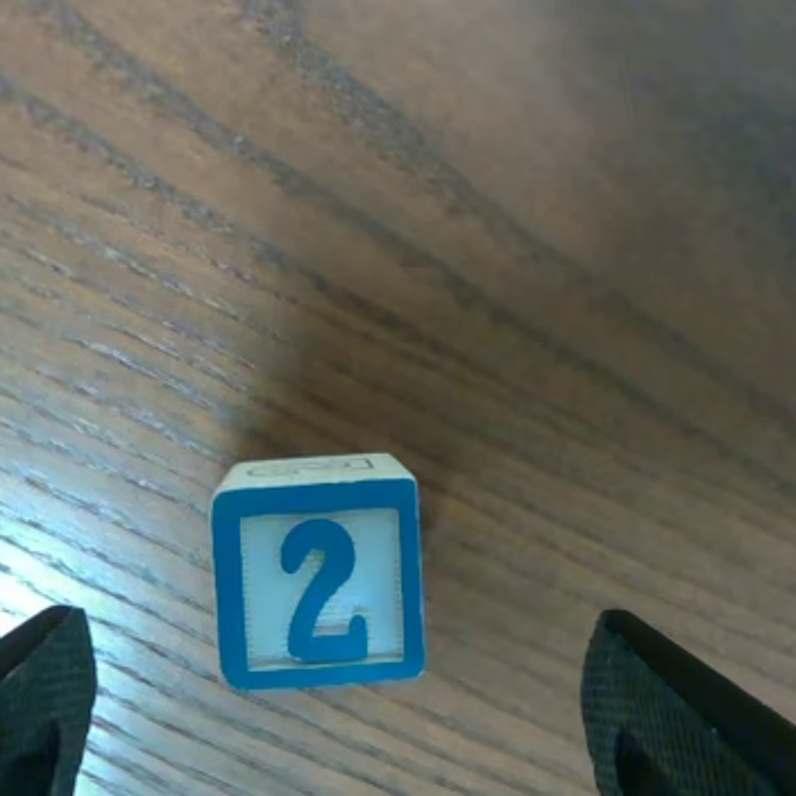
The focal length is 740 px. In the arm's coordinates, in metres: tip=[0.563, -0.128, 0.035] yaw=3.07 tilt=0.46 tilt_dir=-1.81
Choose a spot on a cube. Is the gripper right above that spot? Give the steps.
Cube: at (314, 515)
Spot straight below the gripper: (320, 627)
Gap right in the image ~ -0.001 m
Gap up in the image ~ 0.015 m
Image right, in the arm's axes = (cos(yaw), sin(yaw)) = (cos(3.07), sin(3.07)) = (-0.997, 0.072)
Image up, in the arm's axes = (-sin(yaw), cos(yaw)) = (-0.072, -0.997)
Move = gap right * image right + gap up * image up = -0.001 * (-0.997, 0.072) + 0.015 * (-0.072, -0.997) = (0.000, -0.015) m
Goal = tip + move = (0.563, -0.128) + (0.000, -0.015) = (0.563, -0.143) m
Distance to move = sqrt(0.000**2 + (-0.015)**2) = 0.015 m
Lined up (within 0.02 m)? 0.015 < 0.02, so yes
